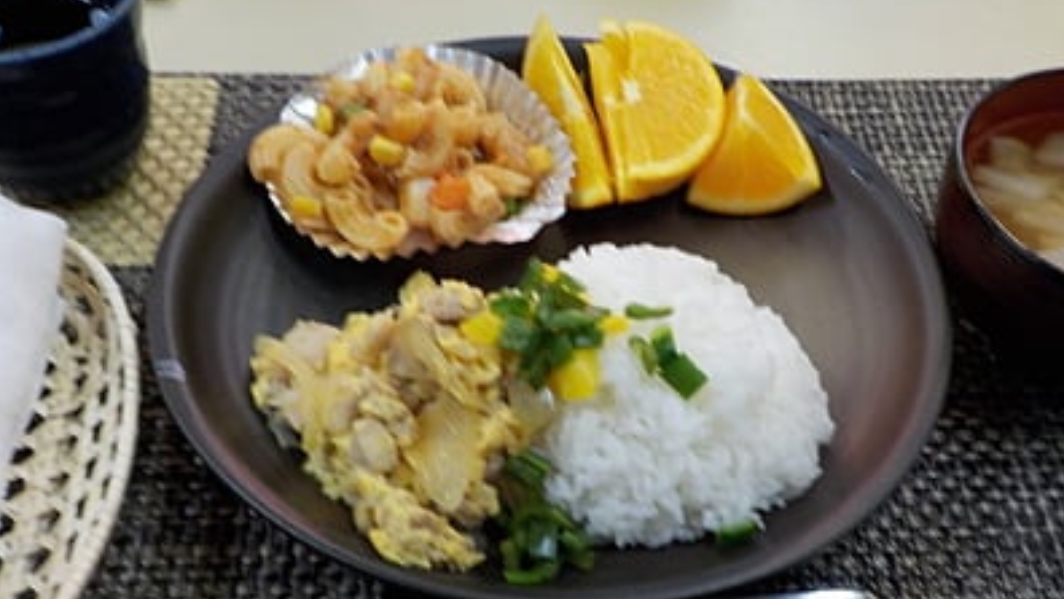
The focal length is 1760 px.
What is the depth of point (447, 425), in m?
0.46
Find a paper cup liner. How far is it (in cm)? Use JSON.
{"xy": [501, 100], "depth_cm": 57.2}
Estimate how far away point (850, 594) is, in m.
0.47
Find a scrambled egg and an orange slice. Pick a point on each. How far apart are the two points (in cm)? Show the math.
Scrambled egg: pixel (399, 420), depth ≈ 46.1 cm
Orange slice: pixel (568, 111), depth ≈ 56.5 cm
Difference across the image ≈ 10.5 cm
Depth difference = 56.5 - 46.1 = 10.4 cm
Straight-line distance = √(difference across the image² + depth difference²) = √(10.5² + 10.4²) = 14.8 cm
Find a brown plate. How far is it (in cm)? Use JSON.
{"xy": [783, 264], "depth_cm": 54.3}
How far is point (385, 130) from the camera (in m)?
0.55
